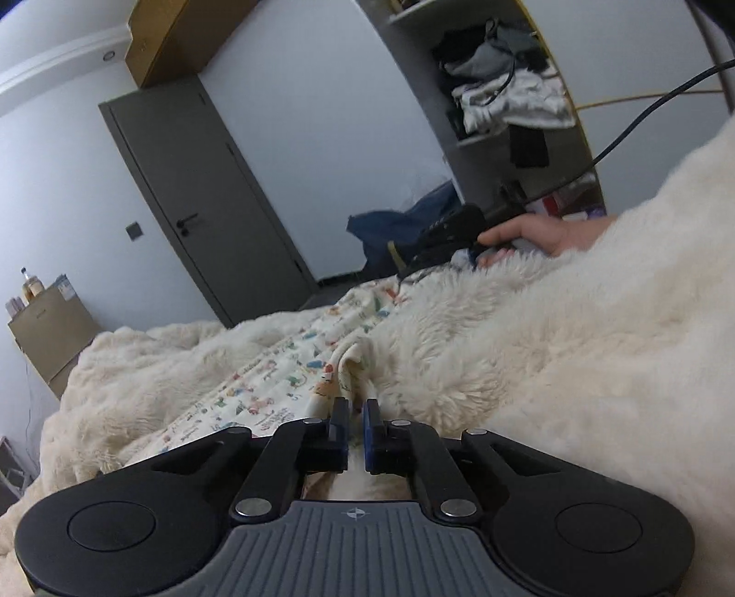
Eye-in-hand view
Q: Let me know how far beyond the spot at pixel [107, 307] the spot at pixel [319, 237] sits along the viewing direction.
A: 0.80 meters, approximately.
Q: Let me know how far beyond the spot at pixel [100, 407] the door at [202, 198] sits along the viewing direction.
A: 1.70 meters, approximately.
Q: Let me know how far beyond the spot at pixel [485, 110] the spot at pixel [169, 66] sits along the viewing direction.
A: 0.68 meters, approximately.
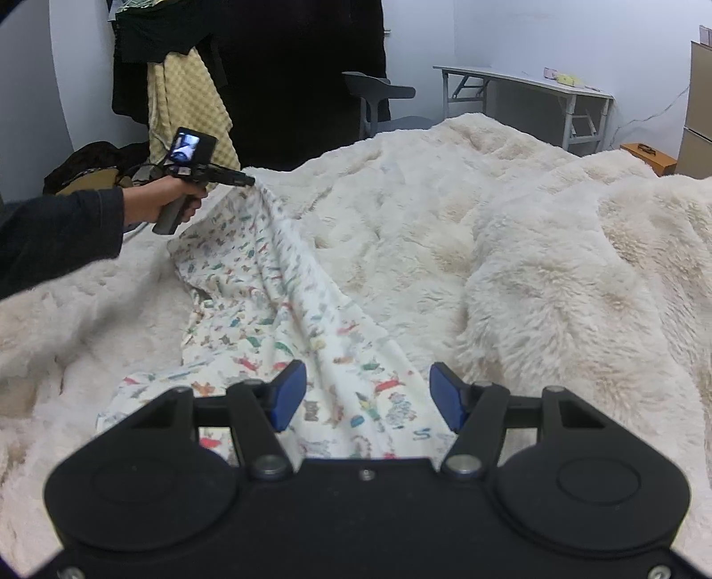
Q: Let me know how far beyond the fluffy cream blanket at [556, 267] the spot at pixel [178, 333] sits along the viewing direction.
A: 0.25 meters, approximately.
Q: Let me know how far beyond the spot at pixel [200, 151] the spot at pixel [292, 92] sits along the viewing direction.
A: 1.03 meters, approximately.
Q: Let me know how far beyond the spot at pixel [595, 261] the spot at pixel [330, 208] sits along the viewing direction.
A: 0.44 meters, approximately.
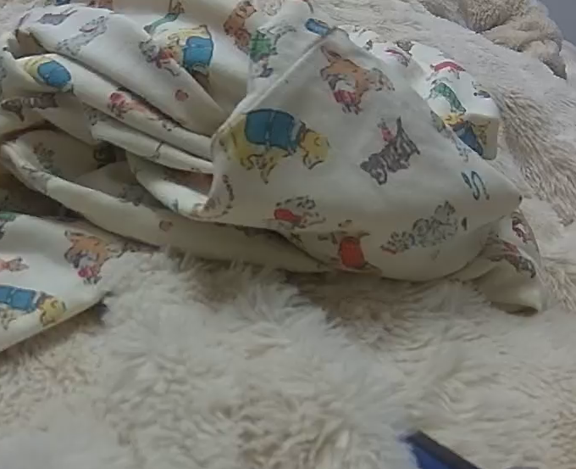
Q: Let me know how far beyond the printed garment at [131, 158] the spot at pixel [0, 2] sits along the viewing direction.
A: 0.93 meters, approximately.
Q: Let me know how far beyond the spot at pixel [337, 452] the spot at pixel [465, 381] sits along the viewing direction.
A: 0.04 meters, approximately.
